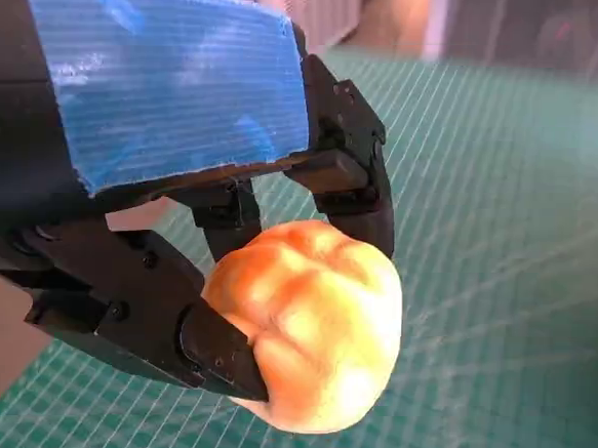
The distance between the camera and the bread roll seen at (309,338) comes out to 10.5 centimeters.
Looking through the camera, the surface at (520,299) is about 21.2 centimeters away.
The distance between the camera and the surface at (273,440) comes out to 18.0 centimeters.
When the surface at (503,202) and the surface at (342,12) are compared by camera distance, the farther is the surface at (342,12).
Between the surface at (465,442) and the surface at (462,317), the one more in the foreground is the surface at (465,442).
